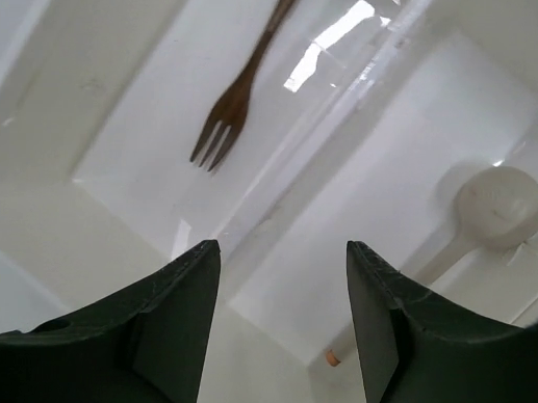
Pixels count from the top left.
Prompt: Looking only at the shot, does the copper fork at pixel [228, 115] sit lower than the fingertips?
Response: No.

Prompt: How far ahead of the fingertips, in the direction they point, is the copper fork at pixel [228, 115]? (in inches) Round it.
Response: I'd say 5 in.

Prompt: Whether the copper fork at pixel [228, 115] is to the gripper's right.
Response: No

